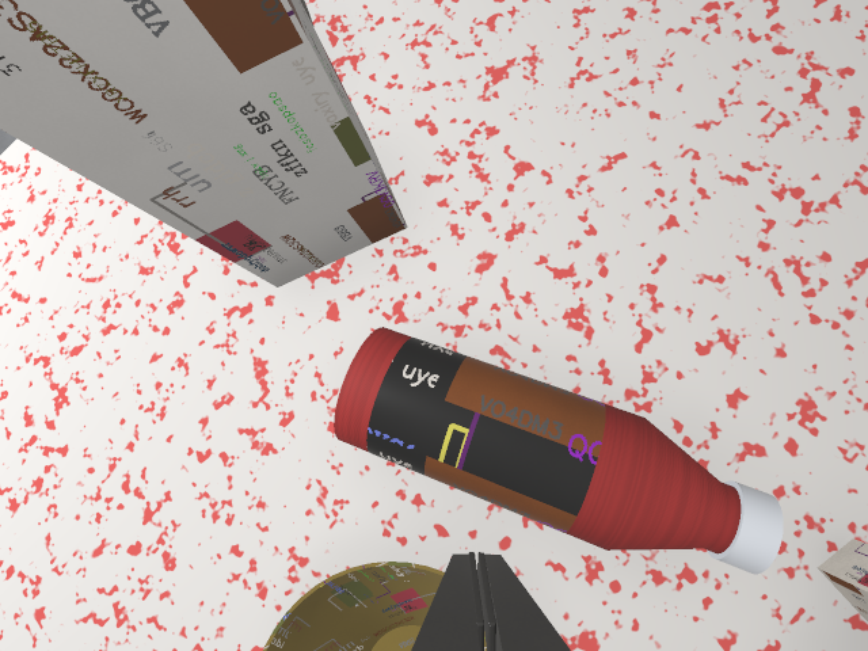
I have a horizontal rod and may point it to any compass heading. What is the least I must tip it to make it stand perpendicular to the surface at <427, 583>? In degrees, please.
42
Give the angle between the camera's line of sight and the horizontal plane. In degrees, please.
75
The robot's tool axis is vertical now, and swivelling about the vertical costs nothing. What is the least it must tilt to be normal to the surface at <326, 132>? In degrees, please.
90
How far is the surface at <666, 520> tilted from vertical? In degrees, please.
61
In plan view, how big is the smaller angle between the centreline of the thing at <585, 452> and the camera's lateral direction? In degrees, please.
20
